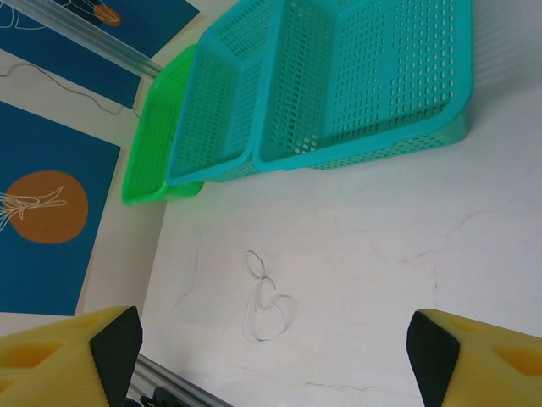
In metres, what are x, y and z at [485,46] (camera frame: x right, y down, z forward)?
(0.236, -0.172, 0.360)

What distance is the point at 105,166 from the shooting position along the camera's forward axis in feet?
2.656

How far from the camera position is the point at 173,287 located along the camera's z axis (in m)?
0.705

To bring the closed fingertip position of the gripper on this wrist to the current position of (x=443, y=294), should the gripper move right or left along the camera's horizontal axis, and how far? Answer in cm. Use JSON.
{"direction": "right", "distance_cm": 16.8}

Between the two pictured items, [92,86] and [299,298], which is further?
[92,86]

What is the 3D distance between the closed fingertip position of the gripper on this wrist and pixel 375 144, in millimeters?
247

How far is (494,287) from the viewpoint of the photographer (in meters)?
0.293

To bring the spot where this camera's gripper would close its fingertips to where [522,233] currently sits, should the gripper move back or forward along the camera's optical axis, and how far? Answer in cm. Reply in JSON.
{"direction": "forward", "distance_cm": 19.6}

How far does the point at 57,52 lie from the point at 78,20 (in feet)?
0.296

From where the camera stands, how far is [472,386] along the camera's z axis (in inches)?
2.60

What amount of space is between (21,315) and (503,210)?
2.731 ft

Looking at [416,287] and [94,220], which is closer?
[416,287]

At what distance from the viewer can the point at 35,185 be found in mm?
707

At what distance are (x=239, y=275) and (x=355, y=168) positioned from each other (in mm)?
260

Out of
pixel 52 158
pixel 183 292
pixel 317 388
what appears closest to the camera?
pixel 317 388

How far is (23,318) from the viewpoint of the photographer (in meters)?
0.667

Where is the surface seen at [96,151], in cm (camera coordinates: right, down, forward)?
(-41.7, -12.6, 80.0)

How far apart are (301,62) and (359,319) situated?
367 millimetres

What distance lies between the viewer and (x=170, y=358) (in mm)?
637

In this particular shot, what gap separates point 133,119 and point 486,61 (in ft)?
2.579

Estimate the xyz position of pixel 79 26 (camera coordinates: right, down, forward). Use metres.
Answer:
(-0.447, -0.415, 0.773)

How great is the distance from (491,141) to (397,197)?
10.8cm

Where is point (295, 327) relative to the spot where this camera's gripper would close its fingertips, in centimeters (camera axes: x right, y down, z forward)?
(3.3, 13.1, 34.7)

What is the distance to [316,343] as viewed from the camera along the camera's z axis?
0.411 m

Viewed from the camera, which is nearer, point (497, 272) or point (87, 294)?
point (497, 272)

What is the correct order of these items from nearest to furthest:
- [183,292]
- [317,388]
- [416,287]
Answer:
[416,287], [317,388], [183,292]

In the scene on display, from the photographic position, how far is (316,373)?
398 mm
